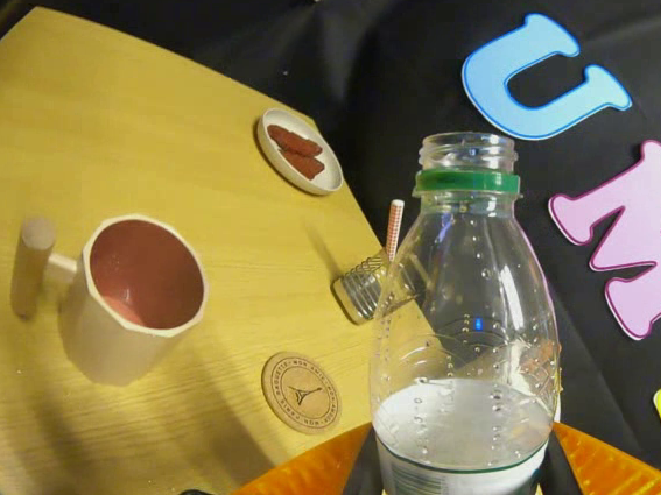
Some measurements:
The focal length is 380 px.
1. Determine the distance from pixel (x=619, y=341) to the round wooden coaster @ (x=301, y=391).
a: 347 millimeters
b: 575 millimeters
b
2. Along the viewing direction, how far away is the round wooden coaster @ (x=301, y=391)?
a: 319 millimeters
b: 548 millimeters
a
3. What's the depth of the small white dish @ (x=300, y=150) in this frame?
a: 474 millimeters
b: 760 millimeters
b
